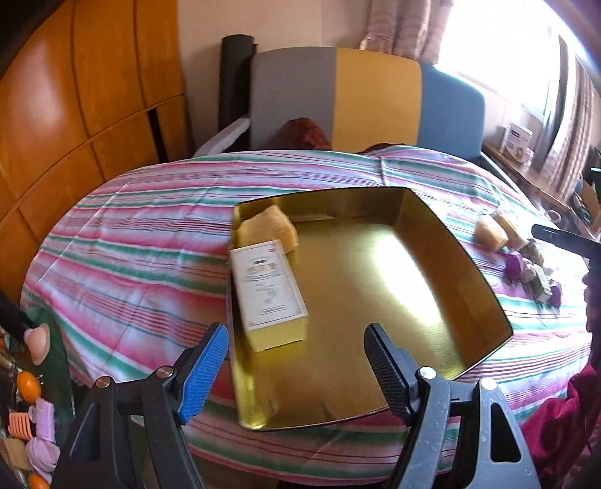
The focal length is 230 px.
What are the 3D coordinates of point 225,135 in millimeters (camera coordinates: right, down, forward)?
(-255, -458, 714)

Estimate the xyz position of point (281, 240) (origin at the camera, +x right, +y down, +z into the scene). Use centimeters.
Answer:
(-1.7, -2.6, 27.1)

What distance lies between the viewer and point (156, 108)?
765 mm

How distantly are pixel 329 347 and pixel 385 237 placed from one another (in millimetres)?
187

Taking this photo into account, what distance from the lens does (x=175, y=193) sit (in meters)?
0.422

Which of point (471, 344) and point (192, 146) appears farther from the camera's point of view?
point (192, 146)

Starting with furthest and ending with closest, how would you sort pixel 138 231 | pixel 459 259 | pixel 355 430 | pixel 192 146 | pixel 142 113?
pixel 192 146 > pixel 142 113 > pixel 138 231 > pixel 459 259 > pixel 355 430

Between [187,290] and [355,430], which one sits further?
[187,290]

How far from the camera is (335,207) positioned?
1.097 feet

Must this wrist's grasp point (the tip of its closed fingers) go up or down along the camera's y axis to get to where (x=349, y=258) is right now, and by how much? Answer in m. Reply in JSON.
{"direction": "up", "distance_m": 0.040}

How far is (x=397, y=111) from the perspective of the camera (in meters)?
0.753

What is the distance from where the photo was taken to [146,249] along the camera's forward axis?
316 mm

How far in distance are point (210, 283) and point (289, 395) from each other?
16.5cm

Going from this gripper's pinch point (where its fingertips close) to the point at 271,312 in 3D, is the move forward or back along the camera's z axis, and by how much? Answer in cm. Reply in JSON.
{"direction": "forward", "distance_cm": 5.6}

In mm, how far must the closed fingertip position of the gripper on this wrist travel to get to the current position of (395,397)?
73

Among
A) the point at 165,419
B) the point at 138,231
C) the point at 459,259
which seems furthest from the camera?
the point at 138,231

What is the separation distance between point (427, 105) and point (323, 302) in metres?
1.005

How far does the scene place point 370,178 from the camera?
44.0 cm

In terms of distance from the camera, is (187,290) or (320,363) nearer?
(320,363)

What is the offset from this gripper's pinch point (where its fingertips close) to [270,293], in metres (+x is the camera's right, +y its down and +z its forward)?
(-0.022, -0.008, 0.068)

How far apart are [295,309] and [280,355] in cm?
5.9

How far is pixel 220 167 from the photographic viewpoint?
1.583ft

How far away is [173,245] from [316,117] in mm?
824

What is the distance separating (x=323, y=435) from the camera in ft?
0.525

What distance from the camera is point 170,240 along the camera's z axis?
1.078 feet

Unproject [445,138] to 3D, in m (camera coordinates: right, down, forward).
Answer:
(0.673, -0.557, 0.769)

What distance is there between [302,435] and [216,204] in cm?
37.1
